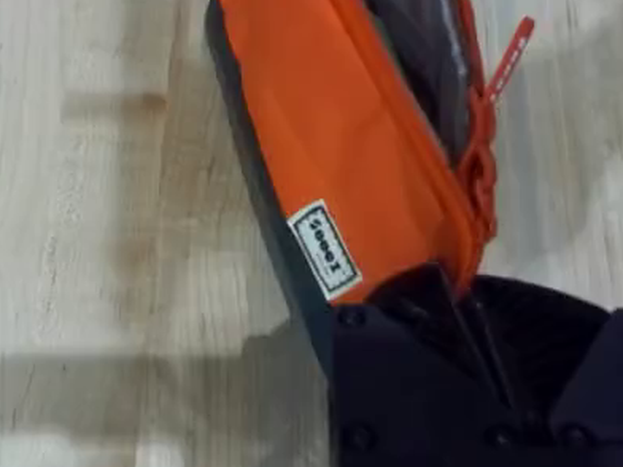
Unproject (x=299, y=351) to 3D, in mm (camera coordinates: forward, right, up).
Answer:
(268, -5, -55)

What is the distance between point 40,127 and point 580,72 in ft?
1.031

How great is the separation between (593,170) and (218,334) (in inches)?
9.52

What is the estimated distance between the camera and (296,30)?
8.13 inches

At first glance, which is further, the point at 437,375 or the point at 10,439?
the point at 10,439

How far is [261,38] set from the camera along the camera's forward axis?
8.65 inches

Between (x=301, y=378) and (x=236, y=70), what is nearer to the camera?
(x=301, y=378)

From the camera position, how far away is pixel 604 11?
1.272 ft

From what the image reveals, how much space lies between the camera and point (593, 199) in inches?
13.33

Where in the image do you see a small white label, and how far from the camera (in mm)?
(325,250), 213 mm

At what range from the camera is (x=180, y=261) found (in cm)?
26.6

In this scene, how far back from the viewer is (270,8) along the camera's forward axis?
0.214 m

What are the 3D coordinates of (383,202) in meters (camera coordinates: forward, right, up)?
(0.197, 0.025, 0.010)

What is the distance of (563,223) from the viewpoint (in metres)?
0.328

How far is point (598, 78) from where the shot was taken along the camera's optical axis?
1.209 feet

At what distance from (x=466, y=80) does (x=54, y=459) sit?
0.216m

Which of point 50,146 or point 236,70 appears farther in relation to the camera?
point 236,70

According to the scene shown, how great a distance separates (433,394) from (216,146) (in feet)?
0.622
